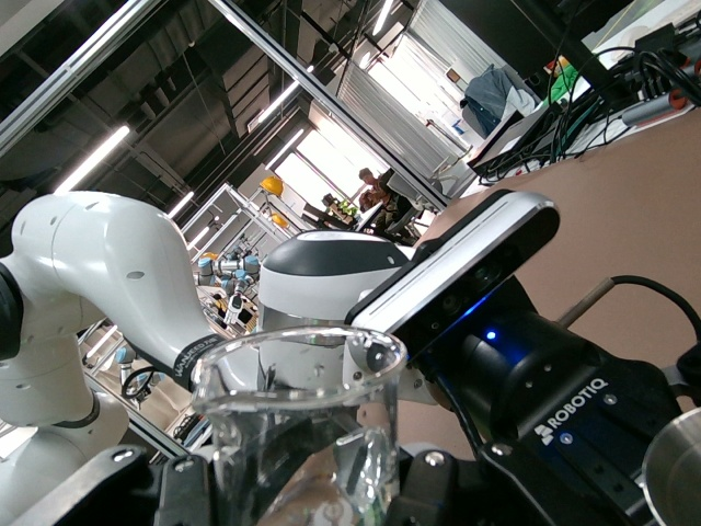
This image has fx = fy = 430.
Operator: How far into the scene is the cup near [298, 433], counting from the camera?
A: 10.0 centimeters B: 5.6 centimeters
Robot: A
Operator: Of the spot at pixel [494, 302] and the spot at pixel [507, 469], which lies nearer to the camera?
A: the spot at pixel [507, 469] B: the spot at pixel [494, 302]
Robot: A
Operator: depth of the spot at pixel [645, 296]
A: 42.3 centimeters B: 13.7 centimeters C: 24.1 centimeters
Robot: A
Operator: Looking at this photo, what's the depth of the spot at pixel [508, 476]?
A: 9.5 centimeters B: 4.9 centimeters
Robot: A
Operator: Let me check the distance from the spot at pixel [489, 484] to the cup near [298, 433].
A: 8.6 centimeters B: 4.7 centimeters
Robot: B
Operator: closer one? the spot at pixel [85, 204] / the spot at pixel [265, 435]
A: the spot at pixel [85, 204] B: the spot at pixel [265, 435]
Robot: B
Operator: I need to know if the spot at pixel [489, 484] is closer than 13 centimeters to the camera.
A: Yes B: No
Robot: A
